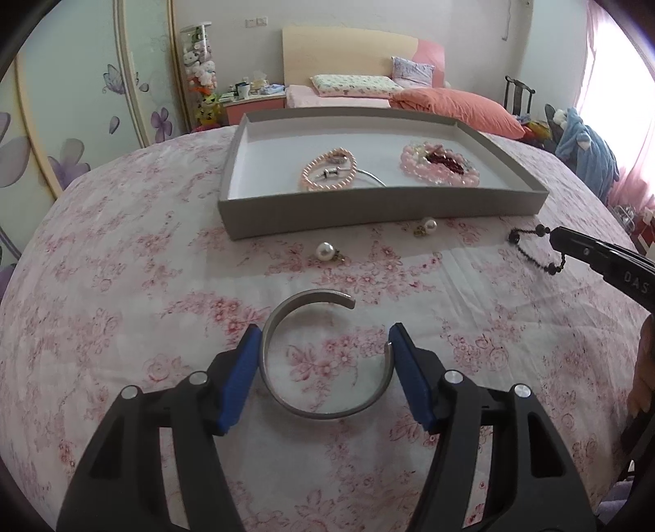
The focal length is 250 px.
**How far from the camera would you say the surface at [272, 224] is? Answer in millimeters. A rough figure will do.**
About 169 millimetres from the camera.

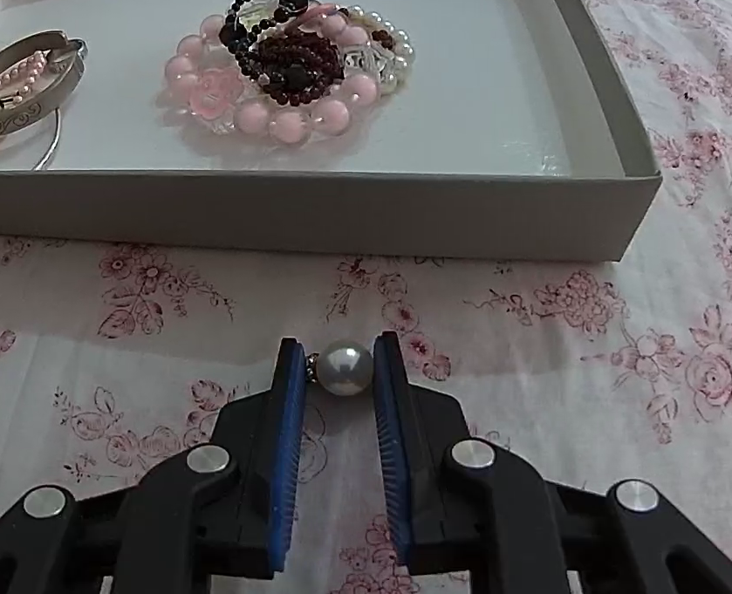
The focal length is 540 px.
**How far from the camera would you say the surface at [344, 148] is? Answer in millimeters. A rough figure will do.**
About 172 millimetres from the camera.

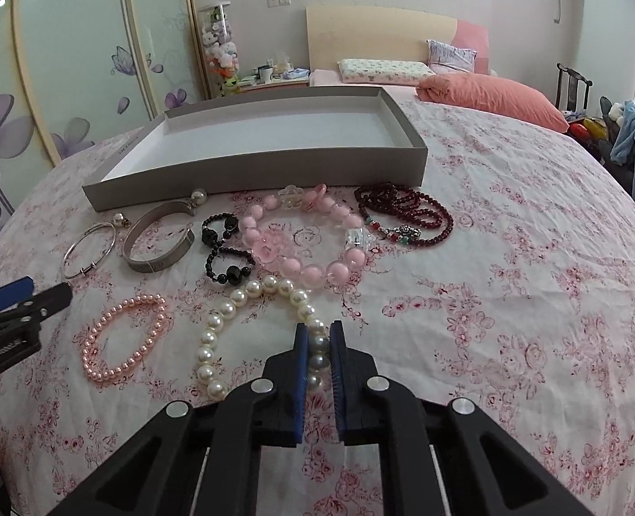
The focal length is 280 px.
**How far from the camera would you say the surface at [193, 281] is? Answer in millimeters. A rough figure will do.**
About 158 millimetres from the camera.

